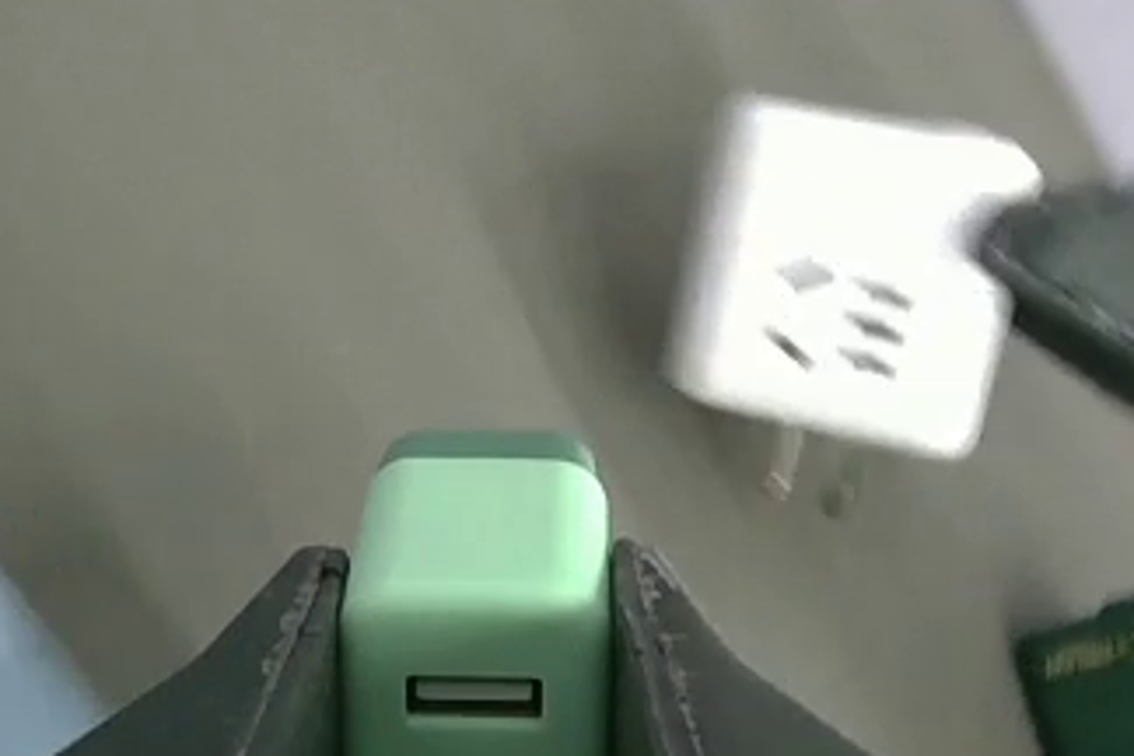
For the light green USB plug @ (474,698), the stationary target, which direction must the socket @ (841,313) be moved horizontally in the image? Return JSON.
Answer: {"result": "left"}
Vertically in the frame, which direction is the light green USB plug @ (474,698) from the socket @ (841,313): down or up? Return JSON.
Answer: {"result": "down"}
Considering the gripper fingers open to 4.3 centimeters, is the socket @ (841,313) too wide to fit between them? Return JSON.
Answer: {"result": true}
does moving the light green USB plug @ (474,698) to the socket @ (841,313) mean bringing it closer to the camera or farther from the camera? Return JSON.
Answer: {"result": "farther"}
